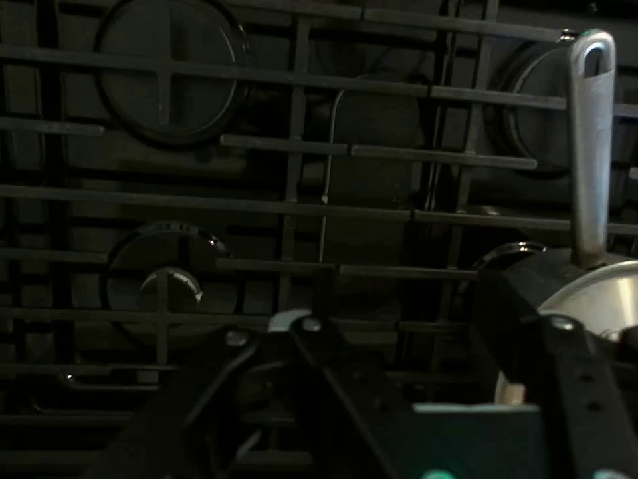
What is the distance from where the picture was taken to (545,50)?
40.1cm

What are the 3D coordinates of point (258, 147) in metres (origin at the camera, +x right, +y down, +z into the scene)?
(-0.048, -0.073, 0.386)

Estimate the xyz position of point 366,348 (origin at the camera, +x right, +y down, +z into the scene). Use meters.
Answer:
(0.044, 0.101, 0.449)

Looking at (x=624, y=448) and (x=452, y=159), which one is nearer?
(x=624, y=448)

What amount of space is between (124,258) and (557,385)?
1.267ft

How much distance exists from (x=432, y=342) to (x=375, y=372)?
0.366 metres

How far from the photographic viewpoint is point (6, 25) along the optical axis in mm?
366

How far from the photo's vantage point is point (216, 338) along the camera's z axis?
0.118m

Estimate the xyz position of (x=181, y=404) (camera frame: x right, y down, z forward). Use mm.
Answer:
(-27, 32, 95)

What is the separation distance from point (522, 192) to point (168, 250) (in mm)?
315

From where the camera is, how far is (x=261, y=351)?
4.71 inches

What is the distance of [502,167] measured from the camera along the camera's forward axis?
41.0 centimetres

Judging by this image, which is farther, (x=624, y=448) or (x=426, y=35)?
(x=426, y=35)

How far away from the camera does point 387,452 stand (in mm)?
74

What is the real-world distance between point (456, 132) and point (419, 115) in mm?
34

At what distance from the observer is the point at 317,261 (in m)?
0.431

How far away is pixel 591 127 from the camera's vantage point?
30.5 cm

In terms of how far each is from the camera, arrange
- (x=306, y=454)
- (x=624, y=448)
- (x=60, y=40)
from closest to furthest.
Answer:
(x=624, y=448)
(x=60, y=40)
(x=306, y=454)

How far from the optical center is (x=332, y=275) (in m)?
0.422

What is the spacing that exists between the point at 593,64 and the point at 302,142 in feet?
0.667

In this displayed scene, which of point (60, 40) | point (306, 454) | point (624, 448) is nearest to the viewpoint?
point (624, 448)

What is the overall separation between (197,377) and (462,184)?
35.2cm

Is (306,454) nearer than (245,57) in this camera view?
No
